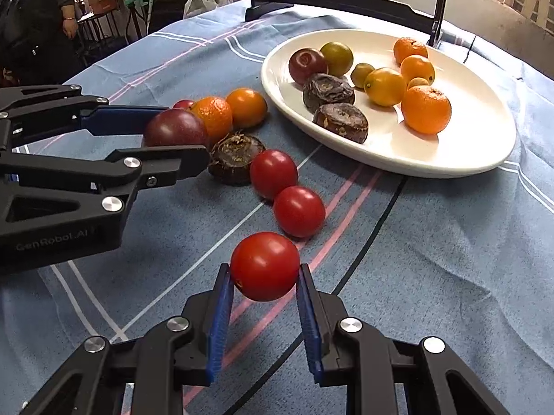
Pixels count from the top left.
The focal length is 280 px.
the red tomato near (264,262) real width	2.8 cm
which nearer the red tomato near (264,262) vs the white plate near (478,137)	the red tomato
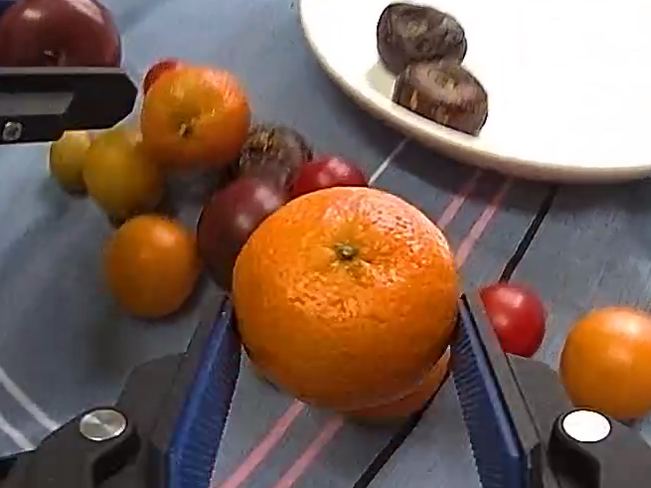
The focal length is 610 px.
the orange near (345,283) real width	4.1 cm
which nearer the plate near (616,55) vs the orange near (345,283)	the orange
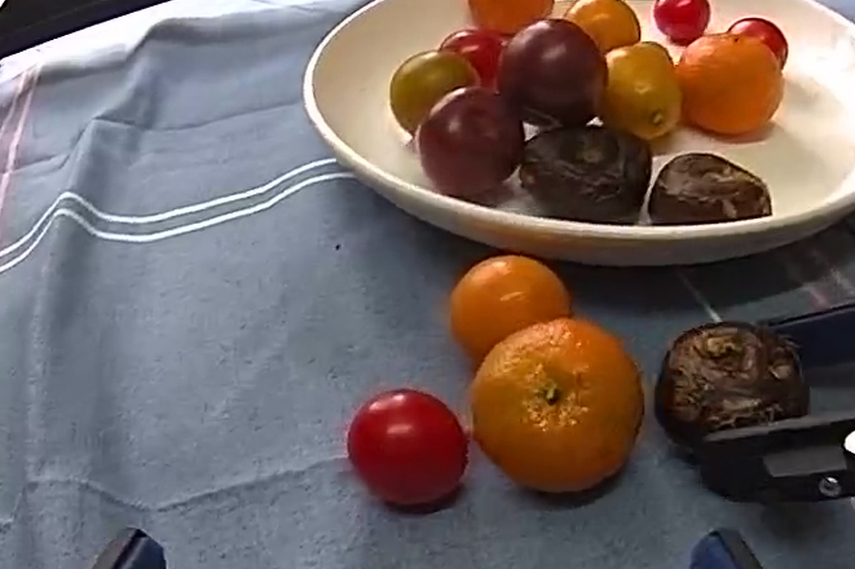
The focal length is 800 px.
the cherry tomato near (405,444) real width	2.7 cm
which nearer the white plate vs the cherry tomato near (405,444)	the cherry tomato
